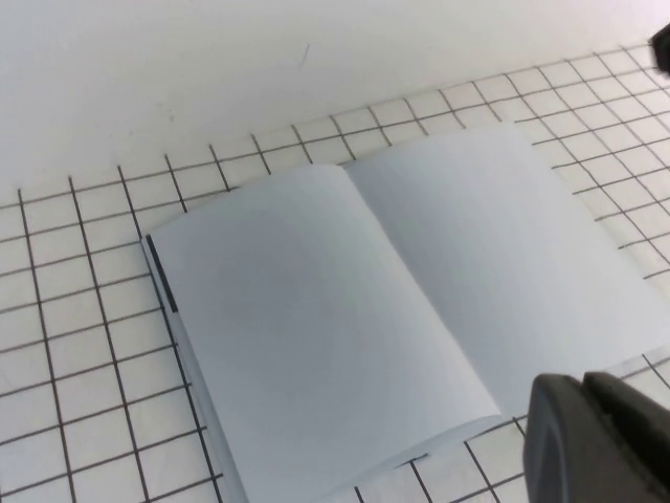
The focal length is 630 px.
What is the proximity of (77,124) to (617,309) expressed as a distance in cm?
50.1

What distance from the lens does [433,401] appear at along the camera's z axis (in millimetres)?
491

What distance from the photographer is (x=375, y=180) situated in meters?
0.630

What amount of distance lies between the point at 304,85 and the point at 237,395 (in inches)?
12.69

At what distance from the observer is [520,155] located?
65.5cm

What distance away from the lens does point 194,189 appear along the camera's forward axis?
2.040 ft

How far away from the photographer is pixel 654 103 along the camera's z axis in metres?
0.741

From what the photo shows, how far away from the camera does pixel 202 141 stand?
0.648m

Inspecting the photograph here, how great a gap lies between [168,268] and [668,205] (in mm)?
498

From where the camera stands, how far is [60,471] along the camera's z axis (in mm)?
460

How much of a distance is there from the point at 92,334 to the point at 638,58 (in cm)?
70.8

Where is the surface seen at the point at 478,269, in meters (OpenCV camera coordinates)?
(0.132, 0.009, 0.565)

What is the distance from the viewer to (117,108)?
1.880 ft

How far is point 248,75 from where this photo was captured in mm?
602

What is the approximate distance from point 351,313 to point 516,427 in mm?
158

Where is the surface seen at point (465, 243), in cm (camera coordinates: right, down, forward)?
(12.3, -1.5, 58.1)

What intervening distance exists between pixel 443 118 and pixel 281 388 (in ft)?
1.209

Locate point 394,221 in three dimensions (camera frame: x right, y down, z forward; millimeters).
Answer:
(60, -37, 598)
